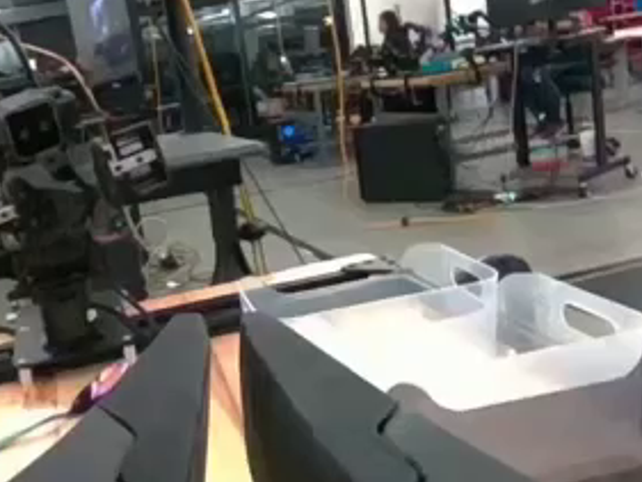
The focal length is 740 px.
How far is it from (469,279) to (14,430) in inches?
16.18

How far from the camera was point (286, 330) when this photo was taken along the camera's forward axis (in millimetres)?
100

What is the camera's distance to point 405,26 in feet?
17.587

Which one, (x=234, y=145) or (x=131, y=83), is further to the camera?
(x=234, y=145)

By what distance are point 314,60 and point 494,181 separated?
5.224ft

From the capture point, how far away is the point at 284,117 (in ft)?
18.483

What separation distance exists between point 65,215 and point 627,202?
4.218 m

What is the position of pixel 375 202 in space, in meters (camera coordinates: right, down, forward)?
(0.337, -0.260, 5.093)

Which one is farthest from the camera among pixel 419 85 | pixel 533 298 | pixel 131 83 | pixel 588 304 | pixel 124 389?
pixel 419 85

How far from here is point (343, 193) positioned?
5358 millimetres

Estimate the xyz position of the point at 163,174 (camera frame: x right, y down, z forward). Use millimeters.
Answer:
(-135, -57, 626)

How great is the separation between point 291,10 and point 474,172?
5.706 ft

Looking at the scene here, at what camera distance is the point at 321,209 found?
16.579ft

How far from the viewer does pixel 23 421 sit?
612 millimetres

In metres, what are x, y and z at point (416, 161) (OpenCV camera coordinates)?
(0.586, -0.516, 4.975)

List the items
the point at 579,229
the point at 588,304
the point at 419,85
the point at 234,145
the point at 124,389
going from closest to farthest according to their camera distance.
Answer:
1. the point at 124,389
2. the point at 588,304
3. the point at 234,145
4. the point at 579,229
5. the point at 419,85

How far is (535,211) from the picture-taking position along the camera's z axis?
443.5 centimetres

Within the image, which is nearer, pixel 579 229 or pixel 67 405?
pixel 67 405

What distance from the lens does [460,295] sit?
671mm

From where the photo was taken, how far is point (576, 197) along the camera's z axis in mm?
4629

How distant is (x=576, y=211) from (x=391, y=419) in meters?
4.470

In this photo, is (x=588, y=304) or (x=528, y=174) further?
(x=528, y=174)

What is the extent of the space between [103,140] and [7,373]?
0.897ft
